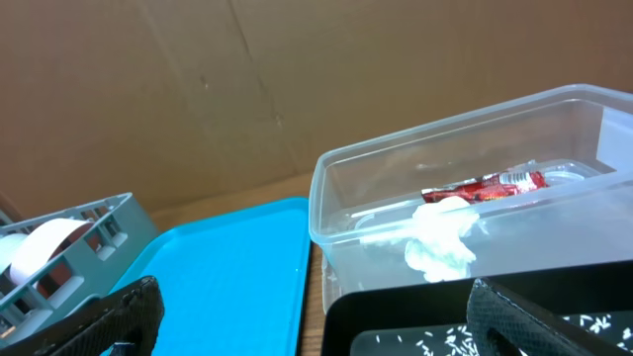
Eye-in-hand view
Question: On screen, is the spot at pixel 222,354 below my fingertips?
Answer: Yes.

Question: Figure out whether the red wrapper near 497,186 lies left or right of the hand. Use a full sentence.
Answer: Compared with the jaws, the red wrapper near 497,186 is off to the right.

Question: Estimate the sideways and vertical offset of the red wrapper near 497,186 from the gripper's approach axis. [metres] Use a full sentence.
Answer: In the gripper frame, pointing the fingers straight at the red wrapper near 497,186 calls for a shift of 0.206 m right and 0.089 m down.

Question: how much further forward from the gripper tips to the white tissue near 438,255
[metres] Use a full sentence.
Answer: Projected onto the approach axis, the distance from the fingertips to the white tissue near 438,255 comes to 0.146 m.

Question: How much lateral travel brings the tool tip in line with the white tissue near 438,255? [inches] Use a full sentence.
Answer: Taken left-right from the claw, the white tissue near 438,255 is located 4.1 in right.

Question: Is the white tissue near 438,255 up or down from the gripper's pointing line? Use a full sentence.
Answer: In the gripper's own frame, the vertical direction toward the white tissue near 438,255 is down.

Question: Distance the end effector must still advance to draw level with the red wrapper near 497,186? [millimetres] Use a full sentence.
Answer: The axial distance from the jaws to the red wrapper near 497,186 is 254 mm.

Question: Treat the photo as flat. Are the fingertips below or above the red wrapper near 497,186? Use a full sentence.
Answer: In the photo, the fingertips are below the red wrapper near 497,186.

